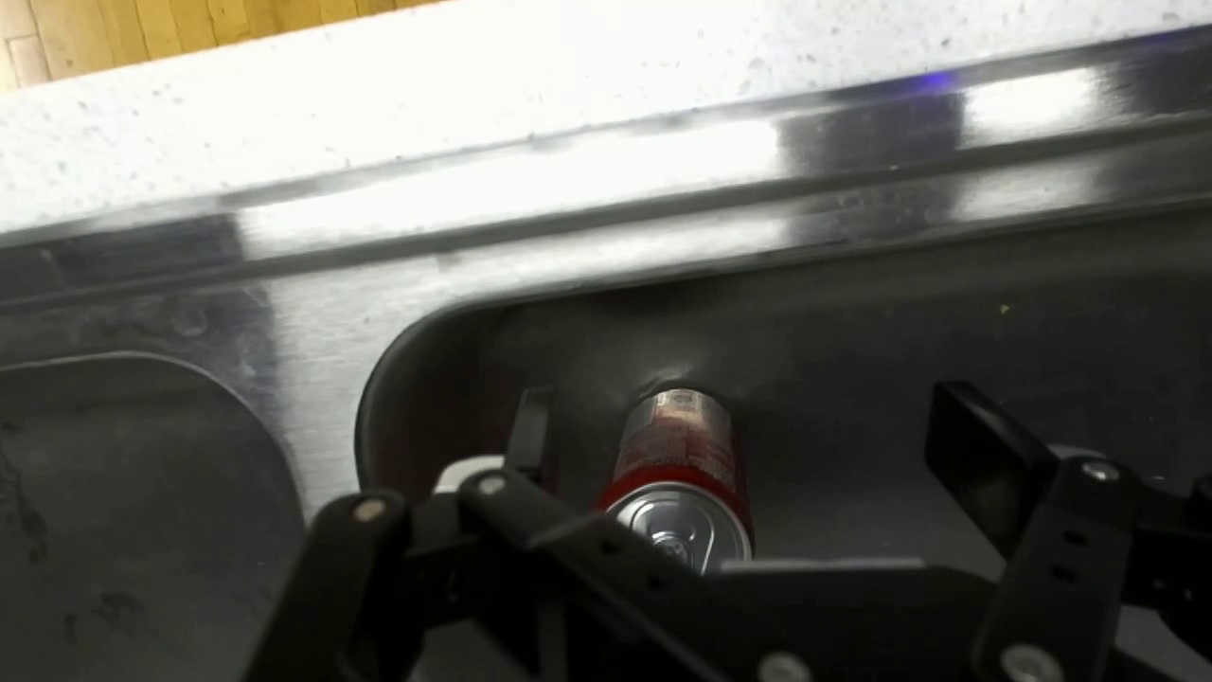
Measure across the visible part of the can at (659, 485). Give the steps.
True size ~ 5.4 cm
Edge pixels: (601, 496), (741, 471)
Size in pixels = sqrt((741 - 601)**2 + (496 - 471)**2) = 142 px
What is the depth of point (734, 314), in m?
0.316
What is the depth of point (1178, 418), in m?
0.303
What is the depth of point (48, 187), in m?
0.208
